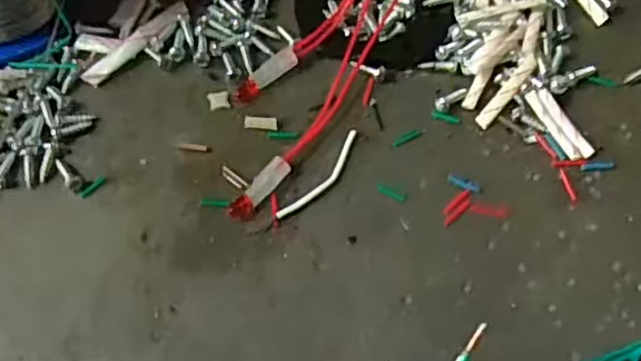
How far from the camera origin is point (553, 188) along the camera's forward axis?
230 millimetres

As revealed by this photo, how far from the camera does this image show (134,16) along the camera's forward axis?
0.26 m

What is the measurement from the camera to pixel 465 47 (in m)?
0.25

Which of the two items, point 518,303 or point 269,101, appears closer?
point 518,303

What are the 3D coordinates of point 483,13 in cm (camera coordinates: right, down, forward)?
(6.0, -6.2, 25.0)

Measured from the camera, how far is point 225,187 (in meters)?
0.23

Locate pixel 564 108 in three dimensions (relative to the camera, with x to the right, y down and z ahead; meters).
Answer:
(0.088, -0.026, 0.242)

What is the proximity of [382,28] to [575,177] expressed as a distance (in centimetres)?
8.8

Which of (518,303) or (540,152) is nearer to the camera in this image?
(518,303)

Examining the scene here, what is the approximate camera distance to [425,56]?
0.25 meters

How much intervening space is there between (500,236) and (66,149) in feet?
0.49

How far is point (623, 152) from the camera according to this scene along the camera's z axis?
237 mm

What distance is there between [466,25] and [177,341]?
152mm

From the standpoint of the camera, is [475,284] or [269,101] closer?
[475,284]

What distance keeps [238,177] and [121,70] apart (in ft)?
0.20

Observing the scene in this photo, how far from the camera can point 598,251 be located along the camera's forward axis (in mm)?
221

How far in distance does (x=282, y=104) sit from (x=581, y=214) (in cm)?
11.0

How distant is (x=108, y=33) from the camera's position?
253mm

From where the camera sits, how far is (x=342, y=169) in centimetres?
23.2

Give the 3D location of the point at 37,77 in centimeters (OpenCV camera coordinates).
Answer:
(-10.1, -3.7, 24.2)

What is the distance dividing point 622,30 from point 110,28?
0.641 ft
